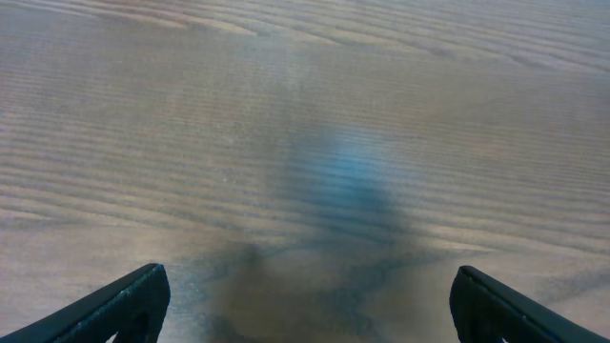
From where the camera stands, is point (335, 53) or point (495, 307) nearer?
point (495, 307)

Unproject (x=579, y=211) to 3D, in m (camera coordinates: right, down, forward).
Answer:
(0.192, 0.027, 0.216)

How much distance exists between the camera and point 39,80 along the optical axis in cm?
22.7

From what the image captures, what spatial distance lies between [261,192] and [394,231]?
0.088 metres

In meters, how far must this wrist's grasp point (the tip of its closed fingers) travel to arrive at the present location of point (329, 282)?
0.088

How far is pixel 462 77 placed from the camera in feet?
0.890

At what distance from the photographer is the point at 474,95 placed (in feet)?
0.857

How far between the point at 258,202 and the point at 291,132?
59 mm

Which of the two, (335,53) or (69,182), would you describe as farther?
(335,53)

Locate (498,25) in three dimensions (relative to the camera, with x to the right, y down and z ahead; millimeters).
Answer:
(196, -151, 315)

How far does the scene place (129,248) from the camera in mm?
176

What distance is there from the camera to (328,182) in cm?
20.8

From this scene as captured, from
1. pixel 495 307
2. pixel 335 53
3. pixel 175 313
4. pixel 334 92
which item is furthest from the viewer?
pixel 335 53

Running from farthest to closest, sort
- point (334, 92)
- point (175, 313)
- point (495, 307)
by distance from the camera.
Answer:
point (334, 92) → point (175, 313) → point (495, 307)

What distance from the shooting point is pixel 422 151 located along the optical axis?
0.228m

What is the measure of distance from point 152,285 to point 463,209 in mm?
192

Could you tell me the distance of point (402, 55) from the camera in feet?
0.910

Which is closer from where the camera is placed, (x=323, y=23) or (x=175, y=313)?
(x=175, y=313)

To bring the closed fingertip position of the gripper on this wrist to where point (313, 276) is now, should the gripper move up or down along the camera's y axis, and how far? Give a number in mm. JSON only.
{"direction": "down", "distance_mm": 26}

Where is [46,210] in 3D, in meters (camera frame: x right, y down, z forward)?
(-0.155, 0.023, 0.182)

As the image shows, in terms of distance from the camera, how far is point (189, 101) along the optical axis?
0.231 metres

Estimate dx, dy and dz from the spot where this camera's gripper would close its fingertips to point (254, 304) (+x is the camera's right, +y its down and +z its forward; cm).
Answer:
(-2.8, 3.8, 7.2)

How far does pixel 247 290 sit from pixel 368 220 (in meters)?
0.084

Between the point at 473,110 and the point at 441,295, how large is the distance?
154 mm

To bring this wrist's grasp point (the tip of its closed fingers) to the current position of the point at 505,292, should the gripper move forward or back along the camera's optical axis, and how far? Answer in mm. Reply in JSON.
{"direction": "back", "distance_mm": 21}

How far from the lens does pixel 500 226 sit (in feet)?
0.670

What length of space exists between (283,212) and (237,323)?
0.219ft
